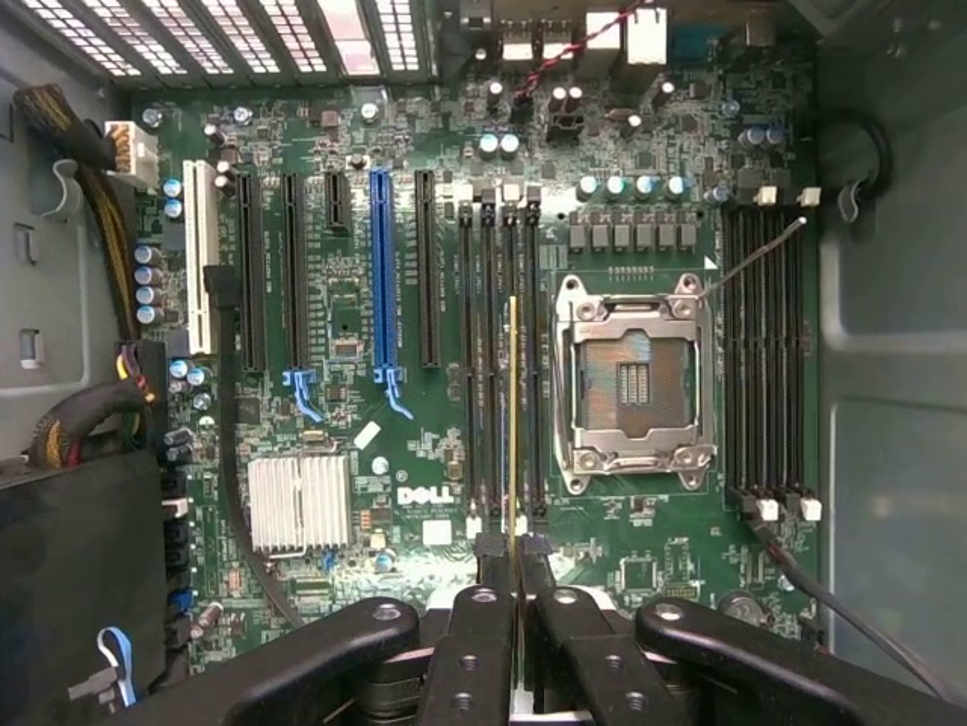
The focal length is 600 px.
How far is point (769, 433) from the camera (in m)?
0.282
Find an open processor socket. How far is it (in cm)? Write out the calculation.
Position in the image: (629, 378)
Opposite edges: (631, 295), (635, 472)
Size in pixels = sqrt((635 - 631)^2 + (472 - 295)^2) = 177 px
Physical size: about 8.3 cm
Distance = focal length * physical size / size in pixels = 600 * 8.3 / 177 = 28.1 cm
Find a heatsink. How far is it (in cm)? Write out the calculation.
Position in the image: (298, 501)
Opposite edges: (251, 504), (346, 499)
Size in pixels = sqrt((346 - 251)^2 + (504 - 499)^2) = 95 px
Physical size: about 4.4 cm
Distance = focal length * physical size / size in pixels = 600 * 4.4 / 95 = 27.8 cm
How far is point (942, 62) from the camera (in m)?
0.214
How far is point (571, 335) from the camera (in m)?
0.279
